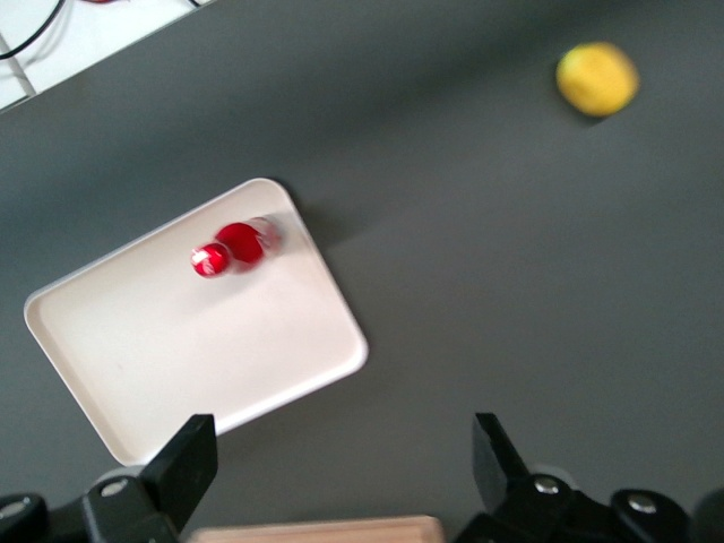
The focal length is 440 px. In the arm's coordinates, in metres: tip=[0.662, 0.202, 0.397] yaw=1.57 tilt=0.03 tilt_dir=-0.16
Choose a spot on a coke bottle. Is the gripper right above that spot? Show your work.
Coke bottle: pixel (231, 249)
Where the gripper would land: (362, 267)
Error right in the image ≈ -0.115 m
Error up in the image ≈ 0.039 m
Image right, in the arm's axes = (cos(yaw), sin(yaw)) = (cos(1.57), sin(1.57)) = (0.001, 1.000)
Image up, in the arm's axes = (-sin(yaw), cos(yaw)) = (-1.000, 0.001)
Move = error right · image right + error up · image up = -0.115 · (0.001, 1.000) + 0.039 · (-1.000, 0.001) = (-0.039, -0.115) m
Target = tip + move = (0.662, 0.202) + (-0.039, -0.115) = (0.623, 0.087) m
Distance to move = √((-0.039)² + (-0.115)²) = 0.121 m
Lined up (within 0.02 m)? 0.121 ≥ 0.02, so no
